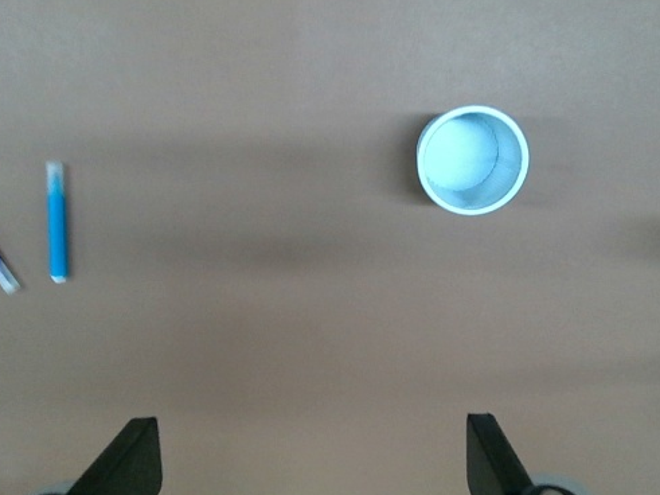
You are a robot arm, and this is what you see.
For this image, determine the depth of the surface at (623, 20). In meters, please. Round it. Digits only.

0.46

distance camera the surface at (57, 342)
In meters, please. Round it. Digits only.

0.62

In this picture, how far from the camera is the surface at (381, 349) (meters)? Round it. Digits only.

0.58

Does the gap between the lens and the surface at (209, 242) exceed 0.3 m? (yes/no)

yes

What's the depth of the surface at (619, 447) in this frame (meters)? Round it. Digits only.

0.59

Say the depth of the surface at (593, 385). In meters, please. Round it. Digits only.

0.57

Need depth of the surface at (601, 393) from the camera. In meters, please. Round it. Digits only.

0.57

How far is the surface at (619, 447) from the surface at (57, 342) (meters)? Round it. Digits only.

0.66

